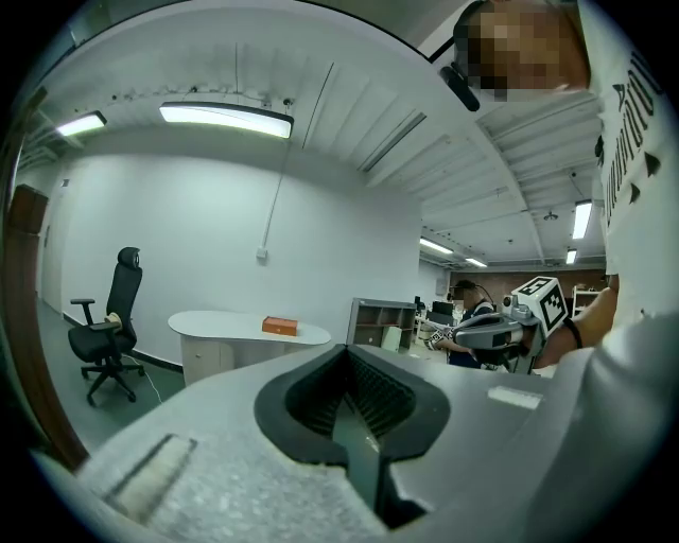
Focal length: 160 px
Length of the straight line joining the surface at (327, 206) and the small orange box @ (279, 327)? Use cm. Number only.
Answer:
127
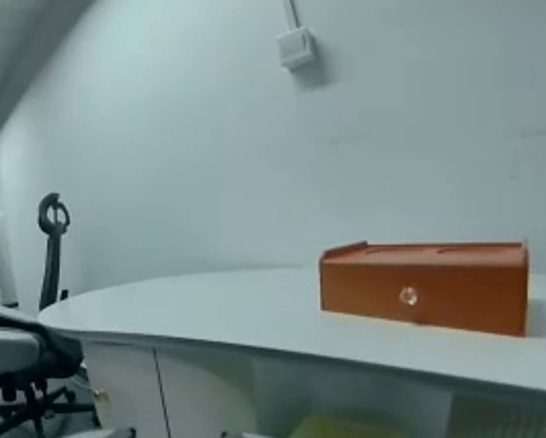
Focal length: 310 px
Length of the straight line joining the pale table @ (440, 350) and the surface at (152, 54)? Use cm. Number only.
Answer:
131
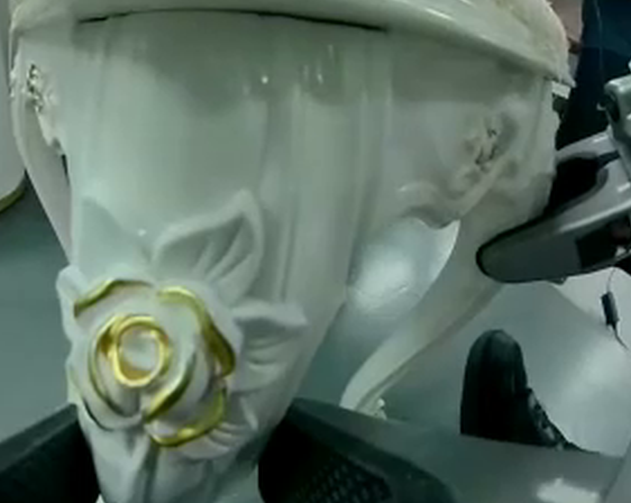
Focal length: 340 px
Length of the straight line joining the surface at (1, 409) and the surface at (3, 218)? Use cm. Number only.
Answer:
47
